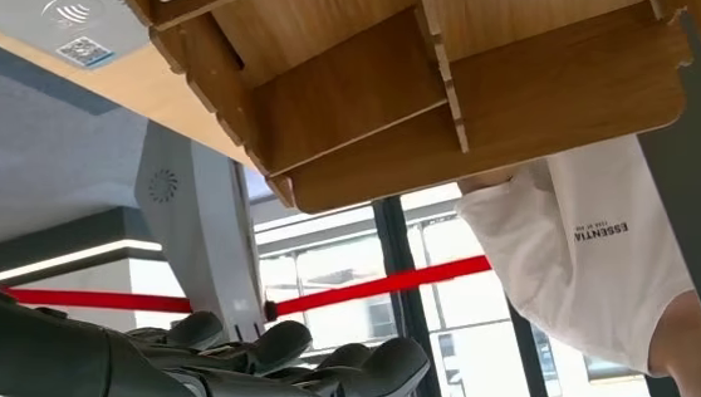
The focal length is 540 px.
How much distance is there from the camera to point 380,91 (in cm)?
25.3

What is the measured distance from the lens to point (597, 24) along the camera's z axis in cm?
26.3

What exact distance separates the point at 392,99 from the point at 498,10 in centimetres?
6.2

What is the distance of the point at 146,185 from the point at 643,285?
109.6cm

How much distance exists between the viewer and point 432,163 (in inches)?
10.73

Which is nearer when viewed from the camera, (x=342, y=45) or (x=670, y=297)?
(x=342, y=45)

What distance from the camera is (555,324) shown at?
2.819ft

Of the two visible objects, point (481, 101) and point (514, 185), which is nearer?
point (481, 101)

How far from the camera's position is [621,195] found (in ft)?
2.698

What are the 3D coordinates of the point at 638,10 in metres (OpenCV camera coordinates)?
(0.125, -0.082, 0.260)

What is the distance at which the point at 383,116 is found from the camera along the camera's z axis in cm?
25.0

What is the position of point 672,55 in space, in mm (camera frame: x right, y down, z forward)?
(136, -60, 253)

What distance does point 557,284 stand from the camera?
85.3 cm

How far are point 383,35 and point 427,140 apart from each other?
0.180 feet

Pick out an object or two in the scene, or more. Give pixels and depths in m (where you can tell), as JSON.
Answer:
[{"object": "tray", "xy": [500, 78], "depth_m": 0.271}, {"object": "white card reader", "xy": [49, 9]}]

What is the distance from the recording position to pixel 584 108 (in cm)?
25.8

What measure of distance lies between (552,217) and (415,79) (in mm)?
675

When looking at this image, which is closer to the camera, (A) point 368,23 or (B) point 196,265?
(A) point 368,23
